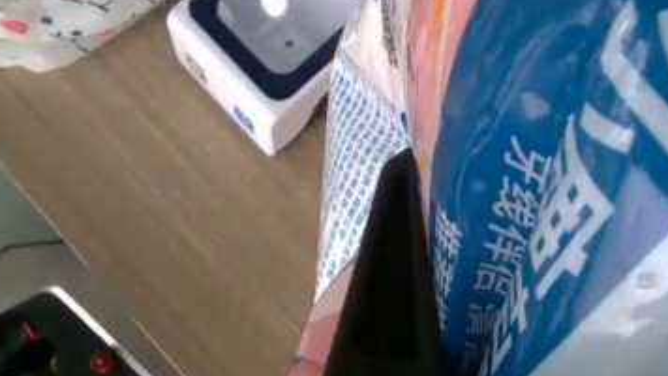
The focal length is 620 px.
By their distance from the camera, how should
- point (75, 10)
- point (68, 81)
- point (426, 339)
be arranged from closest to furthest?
point (426, 339)
point (75, 10)
point (68, 81)

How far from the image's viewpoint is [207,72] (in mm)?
380

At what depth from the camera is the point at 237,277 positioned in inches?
15.16

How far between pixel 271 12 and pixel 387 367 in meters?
0.319

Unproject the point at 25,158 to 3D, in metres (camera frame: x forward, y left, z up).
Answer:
(0.404, 0.191, 0.018)

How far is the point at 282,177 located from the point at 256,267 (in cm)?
6.0

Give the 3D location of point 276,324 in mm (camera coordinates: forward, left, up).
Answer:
(378, 34, -83)

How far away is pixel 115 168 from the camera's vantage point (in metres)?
0.403

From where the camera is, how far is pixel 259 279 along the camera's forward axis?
38.5 centimetres

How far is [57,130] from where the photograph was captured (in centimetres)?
40.8

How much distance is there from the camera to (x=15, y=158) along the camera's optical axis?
15.88 inches

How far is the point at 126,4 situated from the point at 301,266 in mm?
180

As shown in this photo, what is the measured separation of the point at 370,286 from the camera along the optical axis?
0.078 meters

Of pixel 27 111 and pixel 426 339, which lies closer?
pixel 426 339

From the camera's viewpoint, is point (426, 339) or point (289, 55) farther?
point (289, 55)

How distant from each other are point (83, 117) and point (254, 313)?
0.167m

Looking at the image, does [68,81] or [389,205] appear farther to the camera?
[68,81]

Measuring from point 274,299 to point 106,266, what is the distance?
0.343ft

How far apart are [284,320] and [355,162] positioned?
26.9cm

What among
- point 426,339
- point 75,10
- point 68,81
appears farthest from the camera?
point 68,81

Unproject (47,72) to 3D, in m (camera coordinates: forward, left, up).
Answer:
(0.418, 0.183, 0.074)

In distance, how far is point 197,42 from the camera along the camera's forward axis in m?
0.365

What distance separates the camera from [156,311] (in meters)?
0.381
